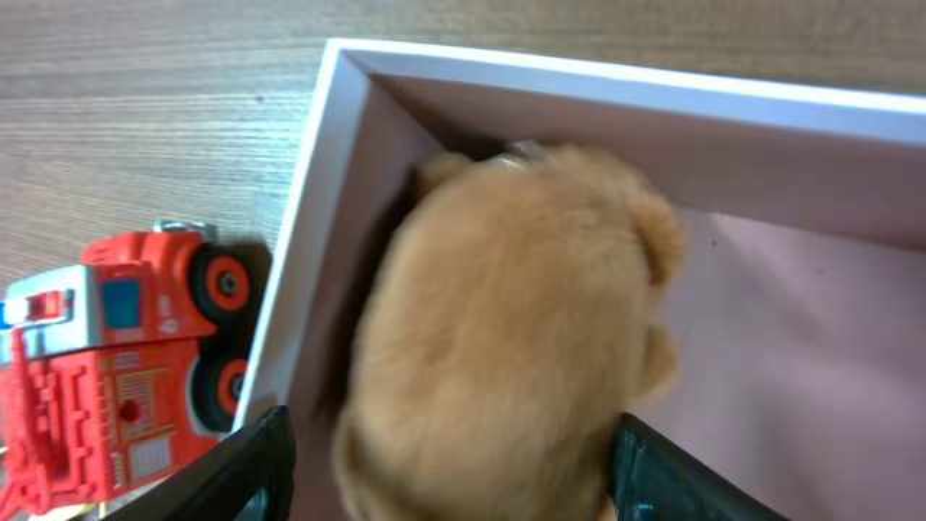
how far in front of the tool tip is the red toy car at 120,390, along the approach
~4.5 centimeters
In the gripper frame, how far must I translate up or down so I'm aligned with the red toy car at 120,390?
down 2.8 centimeters
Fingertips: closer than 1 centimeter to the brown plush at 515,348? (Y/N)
N
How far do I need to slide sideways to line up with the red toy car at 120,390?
left 10.8 centimeters
